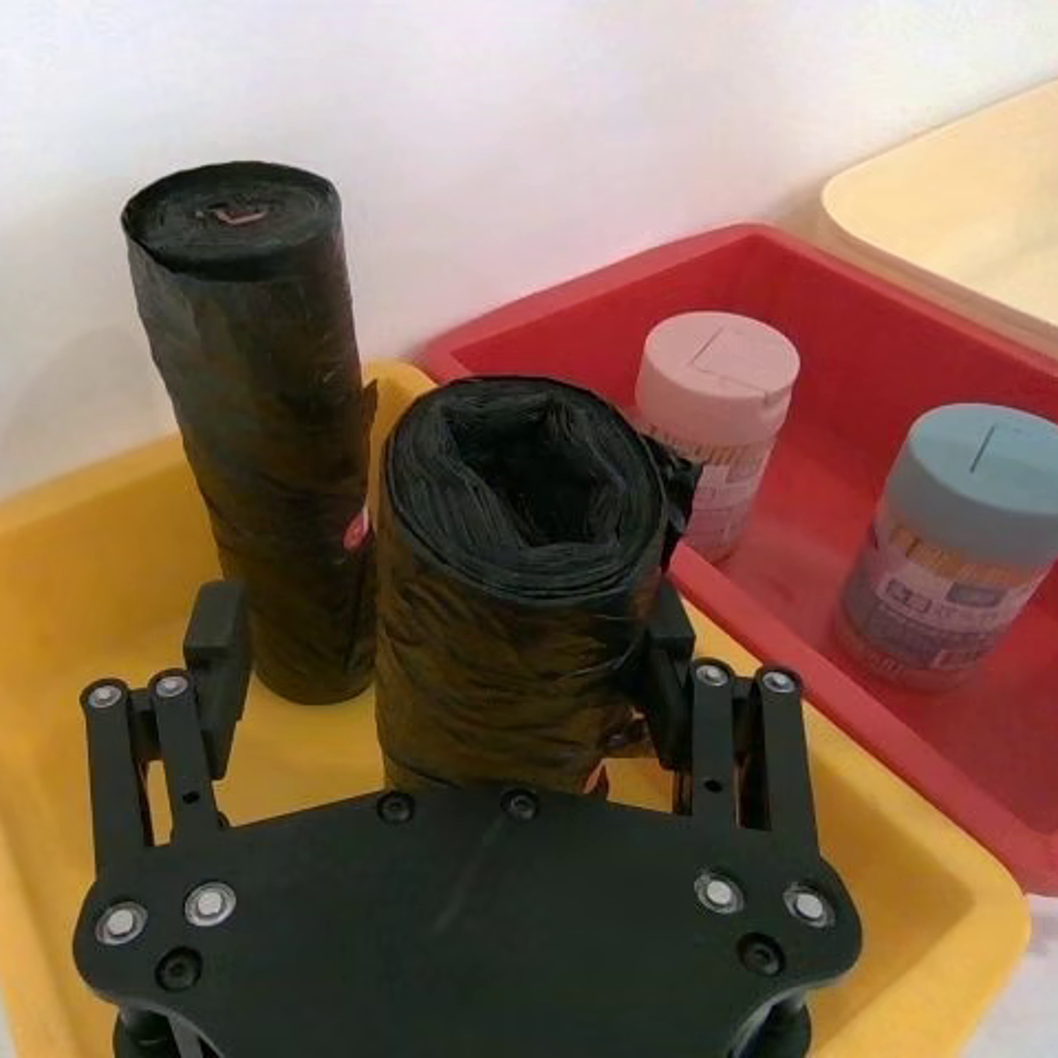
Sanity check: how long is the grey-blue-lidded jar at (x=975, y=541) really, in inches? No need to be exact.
About 4 inches.
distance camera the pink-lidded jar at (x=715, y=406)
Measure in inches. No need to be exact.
About 11 inches.
